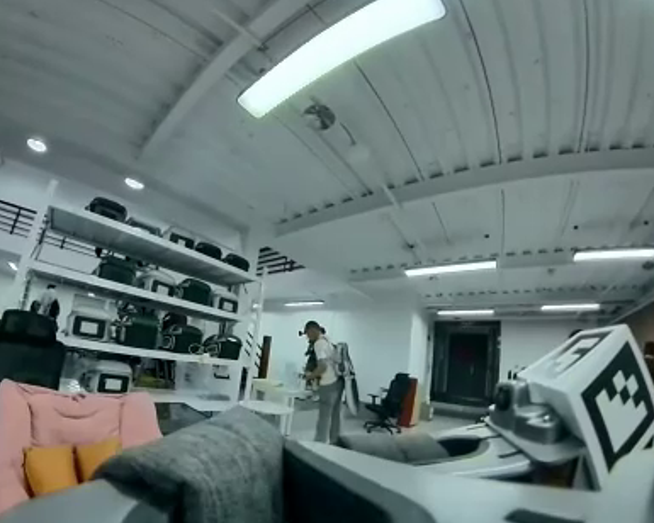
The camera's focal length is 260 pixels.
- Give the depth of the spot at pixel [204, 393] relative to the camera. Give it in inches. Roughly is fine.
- approx. 76 in
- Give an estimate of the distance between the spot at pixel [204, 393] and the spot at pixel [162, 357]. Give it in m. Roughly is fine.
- approx. 0.66 m
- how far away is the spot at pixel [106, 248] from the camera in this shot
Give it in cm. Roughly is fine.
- approx. 176 cm
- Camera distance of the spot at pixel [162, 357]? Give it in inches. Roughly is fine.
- approx. 61 in
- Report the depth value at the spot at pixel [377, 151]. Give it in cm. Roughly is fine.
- approx. 230 cm
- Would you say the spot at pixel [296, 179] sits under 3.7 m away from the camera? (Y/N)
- Y
